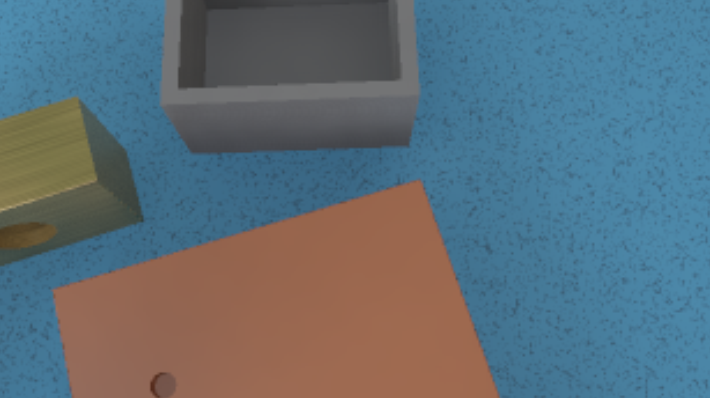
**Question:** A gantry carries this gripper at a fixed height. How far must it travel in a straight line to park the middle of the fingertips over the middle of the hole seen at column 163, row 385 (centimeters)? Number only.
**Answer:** 5.6

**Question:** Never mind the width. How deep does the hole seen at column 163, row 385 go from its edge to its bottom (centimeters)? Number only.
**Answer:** 0.5

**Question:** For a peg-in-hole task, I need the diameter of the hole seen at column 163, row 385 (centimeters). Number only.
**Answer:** 0.9

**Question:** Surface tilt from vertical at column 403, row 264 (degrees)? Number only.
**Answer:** 90

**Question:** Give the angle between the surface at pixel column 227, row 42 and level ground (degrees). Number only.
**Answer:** 0

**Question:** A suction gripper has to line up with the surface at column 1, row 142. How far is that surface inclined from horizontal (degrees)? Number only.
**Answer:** 0

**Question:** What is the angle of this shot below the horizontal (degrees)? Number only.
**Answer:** 72

